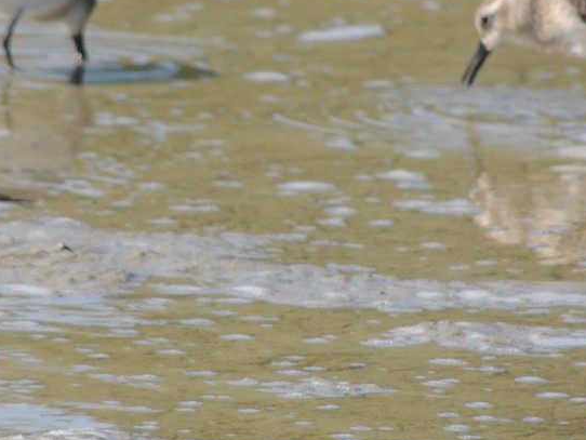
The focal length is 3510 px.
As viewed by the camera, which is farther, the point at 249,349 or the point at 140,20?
the point at 140,20

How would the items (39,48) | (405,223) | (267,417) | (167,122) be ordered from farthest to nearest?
(39,48)
(167,122)
(405,223)
(267,417)

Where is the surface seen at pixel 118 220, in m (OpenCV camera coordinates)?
(-0.76, 0.00, 15.18)

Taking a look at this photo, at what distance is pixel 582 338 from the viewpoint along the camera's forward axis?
1286 cm

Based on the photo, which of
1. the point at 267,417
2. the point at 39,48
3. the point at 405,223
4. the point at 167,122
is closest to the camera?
the point at 267,417

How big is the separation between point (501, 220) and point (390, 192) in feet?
2.63

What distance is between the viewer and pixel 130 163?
17.0 metres

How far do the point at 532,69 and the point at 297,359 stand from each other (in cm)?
914

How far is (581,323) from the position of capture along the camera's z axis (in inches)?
518

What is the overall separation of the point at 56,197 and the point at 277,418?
4.69 metres

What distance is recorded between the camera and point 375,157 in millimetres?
17244

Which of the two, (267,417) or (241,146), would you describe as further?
(241,146)

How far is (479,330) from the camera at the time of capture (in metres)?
12.9

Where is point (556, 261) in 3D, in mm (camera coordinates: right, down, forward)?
(1094, 171, 14658)

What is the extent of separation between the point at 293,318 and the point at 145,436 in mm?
2270

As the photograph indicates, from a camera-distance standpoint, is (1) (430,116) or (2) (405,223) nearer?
(2) (405,223)

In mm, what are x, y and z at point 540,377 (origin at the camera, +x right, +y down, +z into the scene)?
(848, 542, 12106)

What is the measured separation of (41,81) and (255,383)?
8.56 metres

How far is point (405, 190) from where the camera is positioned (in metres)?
16.4

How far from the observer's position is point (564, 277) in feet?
46.8

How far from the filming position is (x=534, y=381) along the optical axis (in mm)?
12059

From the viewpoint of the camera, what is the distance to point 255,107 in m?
18.7

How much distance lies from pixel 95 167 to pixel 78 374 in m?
5.09
